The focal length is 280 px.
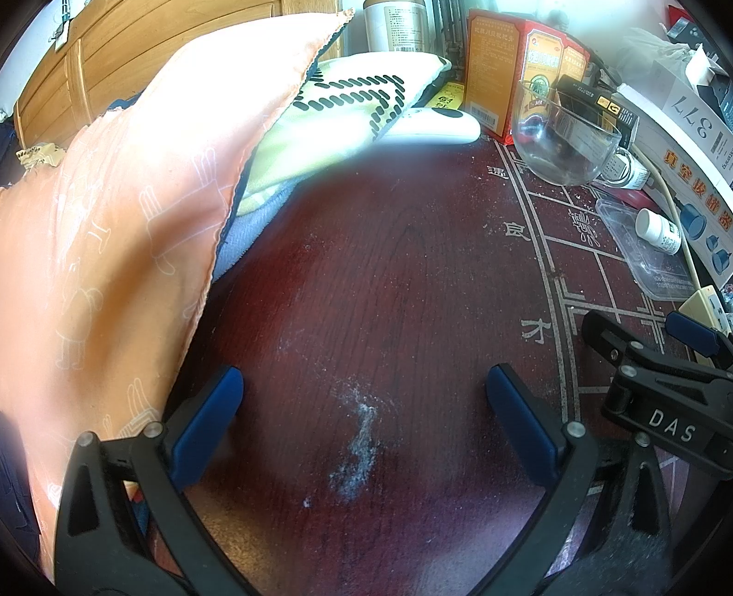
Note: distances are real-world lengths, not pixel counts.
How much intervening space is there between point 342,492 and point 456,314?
0.320ft

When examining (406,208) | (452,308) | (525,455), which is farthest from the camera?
(406,208)

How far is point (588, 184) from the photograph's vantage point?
223mm

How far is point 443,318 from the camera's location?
13.6 cm

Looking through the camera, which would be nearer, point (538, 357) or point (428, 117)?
point (538, 357)

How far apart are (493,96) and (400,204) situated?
19.6 centimetres

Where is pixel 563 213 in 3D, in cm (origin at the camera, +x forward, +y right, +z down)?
(18.9, 16.5, -6.9)

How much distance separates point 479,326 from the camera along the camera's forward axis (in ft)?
0.438

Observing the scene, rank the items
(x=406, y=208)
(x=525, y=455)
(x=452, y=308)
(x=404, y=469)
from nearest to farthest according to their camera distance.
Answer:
(x=525, y=455)
(x=404, y=469)
(x=452, y=308)
(x=406, y=208)

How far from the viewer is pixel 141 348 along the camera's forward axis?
0.084 m

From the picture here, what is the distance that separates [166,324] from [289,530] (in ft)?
0.314

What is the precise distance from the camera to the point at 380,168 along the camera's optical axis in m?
0.210

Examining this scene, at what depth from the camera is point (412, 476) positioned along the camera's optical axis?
0.095 meters

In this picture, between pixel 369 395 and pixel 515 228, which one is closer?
pixel 369 395

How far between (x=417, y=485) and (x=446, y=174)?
0.213 m

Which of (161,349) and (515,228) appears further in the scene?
(515,228)

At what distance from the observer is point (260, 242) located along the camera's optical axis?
0.544 feet

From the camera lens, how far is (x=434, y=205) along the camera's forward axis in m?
0.186

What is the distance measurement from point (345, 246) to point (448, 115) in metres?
0.183

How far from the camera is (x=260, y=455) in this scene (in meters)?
0.099

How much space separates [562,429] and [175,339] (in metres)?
0.141

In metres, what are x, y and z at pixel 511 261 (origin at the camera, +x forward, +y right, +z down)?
(0.158, 0.089, -0.022)

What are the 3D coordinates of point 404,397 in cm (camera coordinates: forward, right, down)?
(11.5, 1.6, 4.2)
